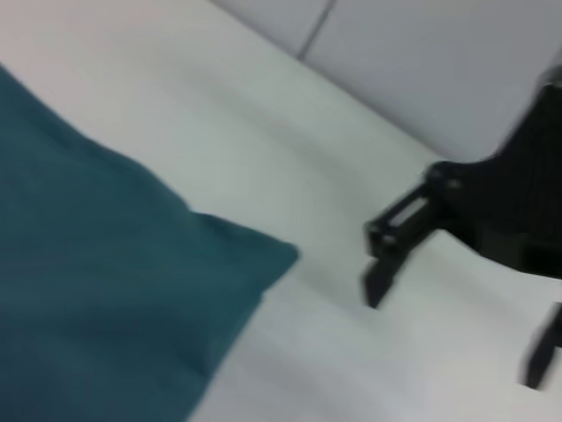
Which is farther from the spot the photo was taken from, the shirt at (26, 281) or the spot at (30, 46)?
The spot at (30, 46)
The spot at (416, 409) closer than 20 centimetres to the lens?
Nope
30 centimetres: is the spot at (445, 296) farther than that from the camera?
Yep
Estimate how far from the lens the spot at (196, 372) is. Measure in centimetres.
Approximately 33.0 centimetres
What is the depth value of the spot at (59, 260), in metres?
Approximately 0.343 metres
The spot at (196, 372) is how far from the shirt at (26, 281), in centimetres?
Approximately 8.9 centimetres
